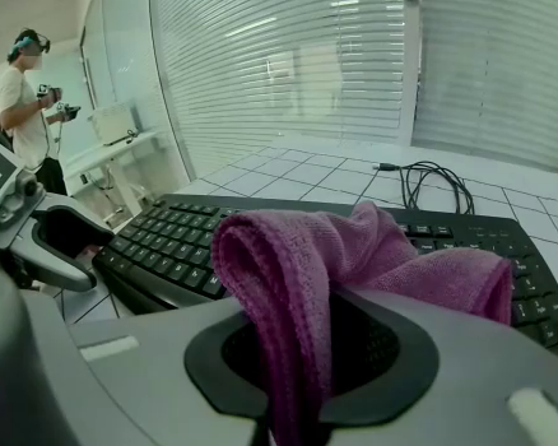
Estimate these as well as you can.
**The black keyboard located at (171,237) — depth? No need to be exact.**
About 19 centimetres

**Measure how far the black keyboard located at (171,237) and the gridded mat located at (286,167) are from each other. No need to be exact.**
About 22 centimetres

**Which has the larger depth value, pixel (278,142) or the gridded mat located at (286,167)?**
Pixel (278,142)

